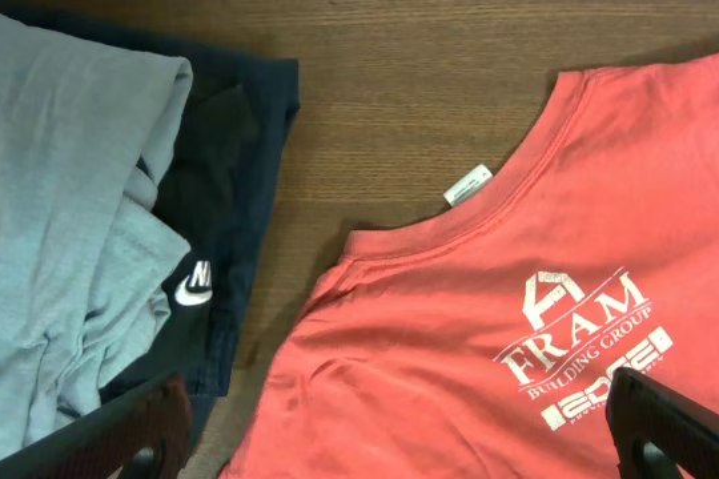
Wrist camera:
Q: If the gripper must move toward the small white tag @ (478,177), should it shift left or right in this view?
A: right
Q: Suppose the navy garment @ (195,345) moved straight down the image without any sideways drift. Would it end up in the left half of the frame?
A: yes
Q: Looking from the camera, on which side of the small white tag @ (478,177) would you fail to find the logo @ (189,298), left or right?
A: right
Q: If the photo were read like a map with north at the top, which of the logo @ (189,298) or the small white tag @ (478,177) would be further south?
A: the logo
